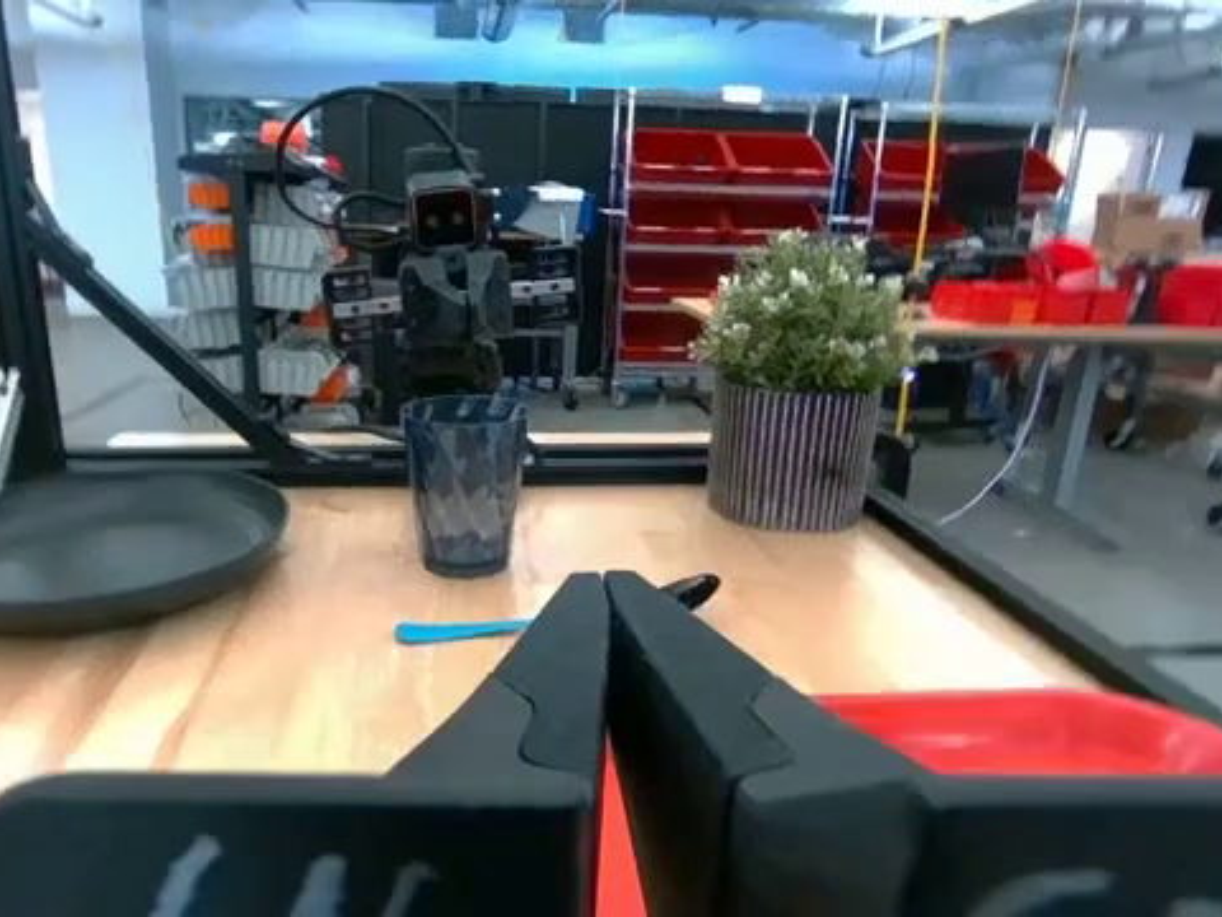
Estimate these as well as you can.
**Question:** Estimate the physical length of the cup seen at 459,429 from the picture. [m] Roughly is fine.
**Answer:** That's around 0.13 meters.

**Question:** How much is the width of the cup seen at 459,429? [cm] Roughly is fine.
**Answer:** 7 centimeters

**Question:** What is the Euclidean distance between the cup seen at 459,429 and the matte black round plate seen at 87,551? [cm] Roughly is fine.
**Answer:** About 29 centimeters, straight-line.

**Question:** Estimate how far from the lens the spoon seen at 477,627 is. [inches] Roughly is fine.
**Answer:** 20 inches.

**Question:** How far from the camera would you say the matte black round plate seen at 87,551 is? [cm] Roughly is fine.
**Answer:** Approximately 59 centimeters.

